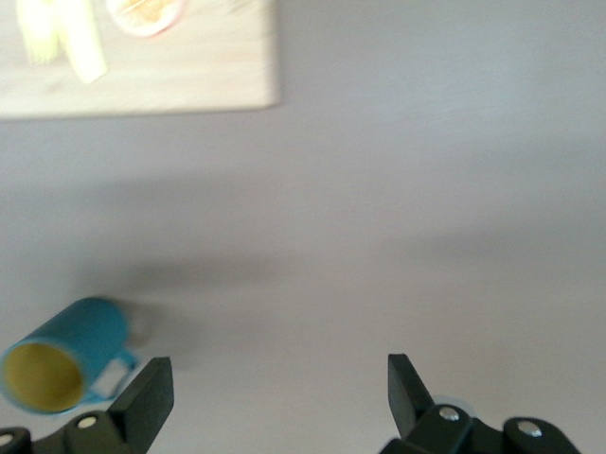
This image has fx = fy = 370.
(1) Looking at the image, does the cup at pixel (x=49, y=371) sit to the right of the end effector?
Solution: no
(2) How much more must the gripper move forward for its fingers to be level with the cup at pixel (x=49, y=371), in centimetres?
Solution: 20.1 cm
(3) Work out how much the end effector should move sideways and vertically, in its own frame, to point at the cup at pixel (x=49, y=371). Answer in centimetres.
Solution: 25.1 cm left and 11.1 cm down
